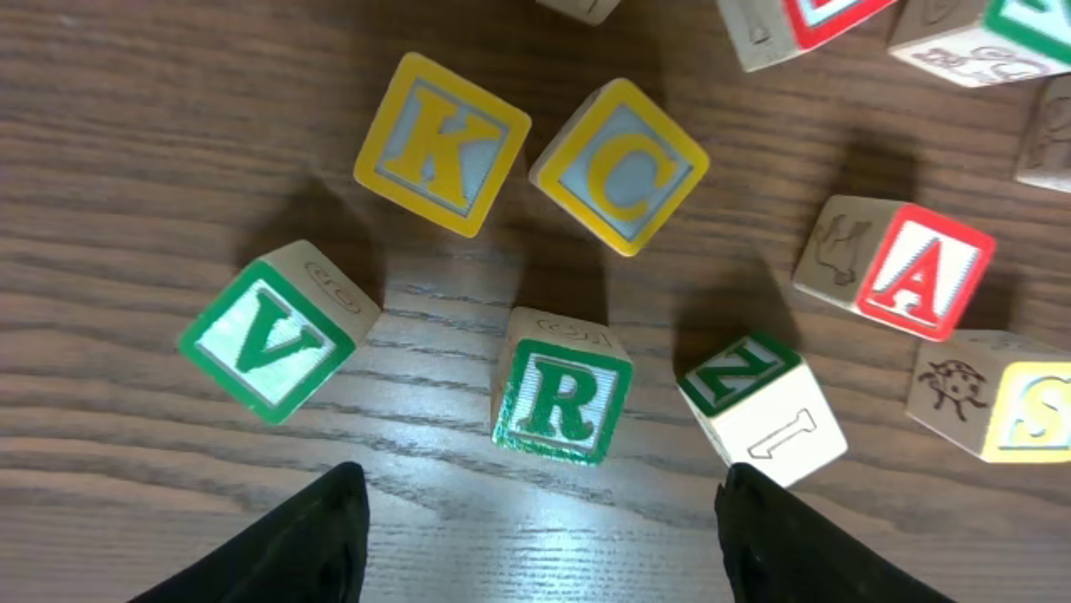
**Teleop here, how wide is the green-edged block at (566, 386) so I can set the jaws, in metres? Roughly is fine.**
0.03 metres

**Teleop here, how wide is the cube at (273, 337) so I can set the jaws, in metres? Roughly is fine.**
0.04 metres

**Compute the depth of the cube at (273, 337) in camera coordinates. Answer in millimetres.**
124 millimetres

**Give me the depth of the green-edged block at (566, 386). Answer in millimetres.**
134 millimetres

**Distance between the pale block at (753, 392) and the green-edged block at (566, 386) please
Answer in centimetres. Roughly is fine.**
5 centimetres

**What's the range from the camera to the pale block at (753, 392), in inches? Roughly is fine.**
5 inches

